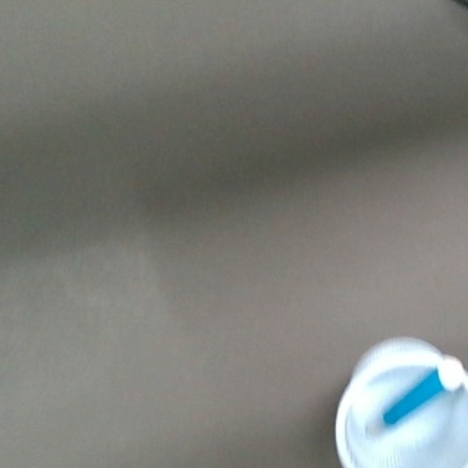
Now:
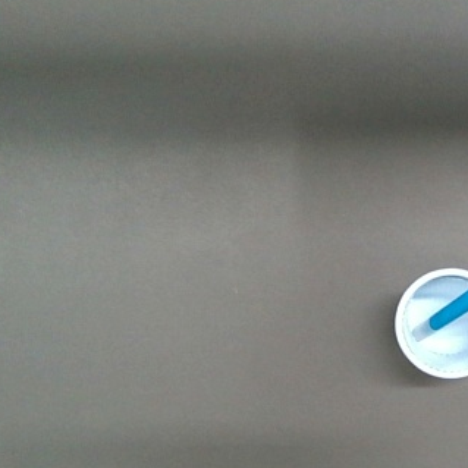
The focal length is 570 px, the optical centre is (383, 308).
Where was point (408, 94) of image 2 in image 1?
[273, 130]
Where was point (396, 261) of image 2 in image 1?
[319, 346]
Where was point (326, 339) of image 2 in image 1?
out of view
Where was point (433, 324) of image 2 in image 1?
[389, 421]
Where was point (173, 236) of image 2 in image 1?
[16, 397]
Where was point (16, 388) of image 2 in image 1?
out of view
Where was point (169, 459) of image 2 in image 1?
out of view
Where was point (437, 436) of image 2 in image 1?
out of view
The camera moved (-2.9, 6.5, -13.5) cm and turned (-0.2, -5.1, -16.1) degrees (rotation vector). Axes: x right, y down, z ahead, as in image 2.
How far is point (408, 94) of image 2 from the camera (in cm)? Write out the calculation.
Same point in image 1: (273, 130)
Lens distortion: small
With the camera's turn undone = (273, 130) rotated by (0.2, 5.1, 16.1) degrees = (377, 113)
Parallax in x = 377 - 408 = -31 px
Pixels from centre = 377 - 383 = -6 px
Depth = (focal length * move right - pixels from centre * move ahead) / parallax = (570 * (-2.9) - (-6) * (-13.5)) / (-31) = (-1653 - 81) / (-31) = -1734 / (-31) = 55.9 cm
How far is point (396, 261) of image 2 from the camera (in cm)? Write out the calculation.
Same point in image 1: (319, 346)
Lens distortion: small
With the camera's turn undone = (319, 346) rotated by (0.2, 5.1, 16.1) degrees = (362, 332)
Parallax in y = 332 - 261 = 71 px
Pixels from centre = 332 - 308 = 24 px
Depth = (focal length * move down - pixels from centre * move ahead) / parallax = (570 * 6.5 - 24 * (-13.5)) / 71 = (3705 - (-324)) / 71 = 4029 / 71 = 56.7 cm
